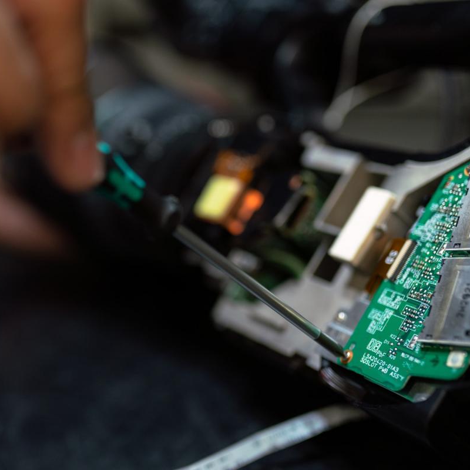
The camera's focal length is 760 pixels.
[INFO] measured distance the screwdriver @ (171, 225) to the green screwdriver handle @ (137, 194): 0.017 m
